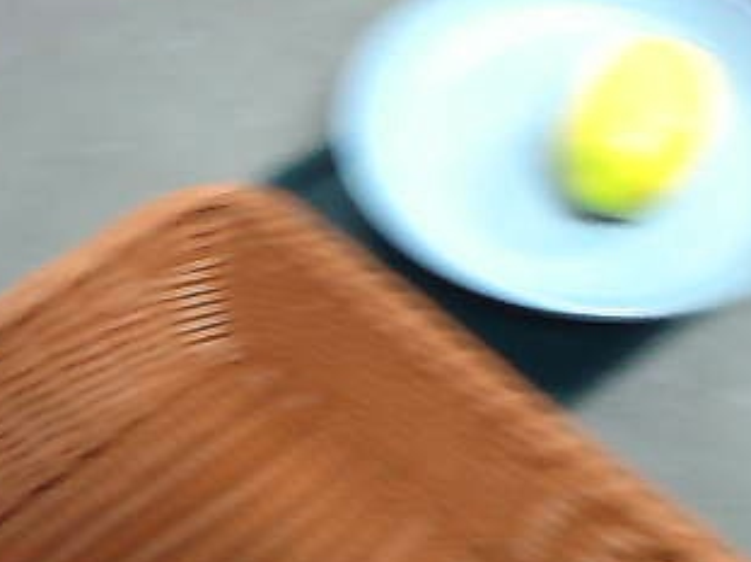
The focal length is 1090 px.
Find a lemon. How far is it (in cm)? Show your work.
Position in the image: (650, 109)
Endpoints: (583, 208), (692, 43)
Apparent size = √((692 − 583)² + (208 − 43)²) = 198 px
True size ≈ 7.6 cm
Depth = focal length × true size / apparent size = 1090 × 7.6 / 198 = 41.8 cm
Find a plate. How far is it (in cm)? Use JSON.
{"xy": [457, 85], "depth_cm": 48.7}
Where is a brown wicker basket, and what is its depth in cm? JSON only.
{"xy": [114, 539], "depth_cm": 37.2}
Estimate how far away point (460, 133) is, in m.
0.47
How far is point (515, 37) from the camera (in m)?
0.50
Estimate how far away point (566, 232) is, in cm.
44.5
